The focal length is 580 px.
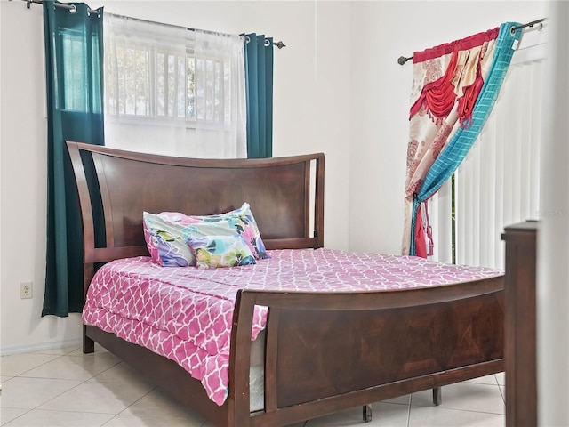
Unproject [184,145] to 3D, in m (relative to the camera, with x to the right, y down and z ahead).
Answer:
(-0.68, -0.46, 3.92)

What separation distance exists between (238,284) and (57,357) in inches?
59.5

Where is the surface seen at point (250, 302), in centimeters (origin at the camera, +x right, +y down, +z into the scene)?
(-11, 29, 187)

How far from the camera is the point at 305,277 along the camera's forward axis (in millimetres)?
2713

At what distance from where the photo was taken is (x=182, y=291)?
2.36 m

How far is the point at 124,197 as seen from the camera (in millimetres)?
3521

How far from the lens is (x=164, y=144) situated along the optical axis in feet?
12.7

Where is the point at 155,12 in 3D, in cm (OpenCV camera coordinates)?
(-87, -135, 386)

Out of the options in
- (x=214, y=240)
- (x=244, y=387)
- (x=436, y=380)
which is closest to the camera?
(x=244, y=387)

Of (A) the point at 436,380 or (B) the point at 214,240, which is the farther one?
(B) the point at 214,240

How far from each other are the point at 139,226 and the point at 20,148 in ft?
2.70

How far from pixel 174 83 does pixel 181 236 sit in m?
1.14

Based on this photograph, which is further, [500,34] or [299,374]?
[500,34]

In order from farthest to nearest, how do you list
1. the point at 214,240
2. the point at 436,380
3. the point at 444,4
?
the point at 444,4 → the point at 214,240 → the point at 436,380

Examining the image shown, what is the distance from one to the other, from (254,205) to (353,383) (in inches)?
80.0

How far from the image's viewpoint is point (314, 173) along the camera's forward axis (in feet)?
14.6

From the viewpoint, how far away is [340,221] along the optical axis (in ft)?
15.8

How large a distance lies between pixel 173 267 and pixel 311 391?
136 centimetres

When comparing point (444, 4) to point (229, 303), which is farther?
point (444, 4)

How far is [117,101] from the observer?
3.64 metres

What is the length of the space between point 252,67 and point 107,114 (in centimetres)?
110

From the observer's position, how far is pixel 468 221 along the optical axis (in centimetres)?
372

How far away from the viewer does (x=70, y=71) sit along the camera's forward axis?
3.46m
